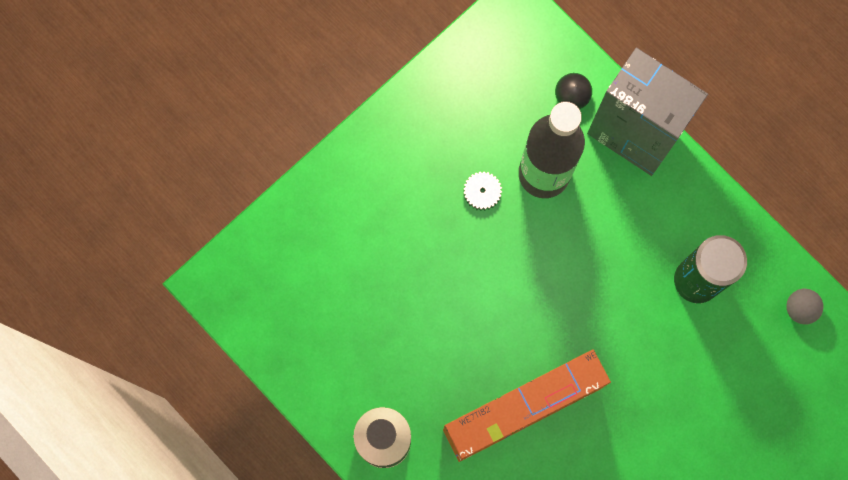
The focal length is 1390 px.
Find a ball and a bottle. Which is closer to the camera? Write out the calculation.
Ball: pixel (574, 90), depth ~ 157.1 cm
Bottle: pixel (382, 437), depth ~ 139.4 cm
Comparison: 139.4 < 157.1
Closer to the camera: bottle
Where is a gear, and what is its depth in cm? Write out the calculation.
Position in the image: (479, 197)
Endpoints: (464, 195), (499, 187)
Size in the image = sqrt((499 - 464)**2 + (195 - 187)**2) = 36 px
Actual size ~ 4.1 cm
Depth = focal length * actual size / size in the image = 1390 * 4.1 / 36 = 158.3 cm
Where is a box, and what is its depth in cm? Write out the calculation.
Position in the image: (526, 405)
Endpoints: (450, 444), (602, 366)
Size in the image = sqrt((602 - 450)**2 + (444 - 366)**2) = 171 px
Actual size ~ 17.9 cm
Depth = focal length * actual size / size in the image = 1390 * 17.9 / 171 = 145.5 cm
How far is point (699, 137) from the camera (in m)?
2.23
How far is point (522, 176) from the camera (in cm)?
156.4
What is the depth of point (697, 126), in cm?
223.5
